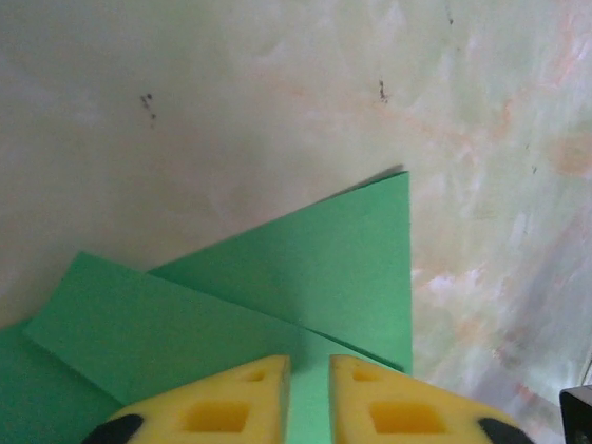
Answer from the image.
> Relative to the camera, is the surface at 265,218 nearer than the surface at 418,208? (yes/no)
yes
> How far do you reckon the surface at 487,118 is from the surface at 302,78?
approximately 78 mm
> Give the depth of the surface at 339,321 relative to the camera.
approximately 102 mm
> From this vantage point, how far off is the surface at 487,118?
approximately 127 mm
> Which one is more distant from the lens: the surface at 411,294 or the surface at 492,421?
the surface at 411,294
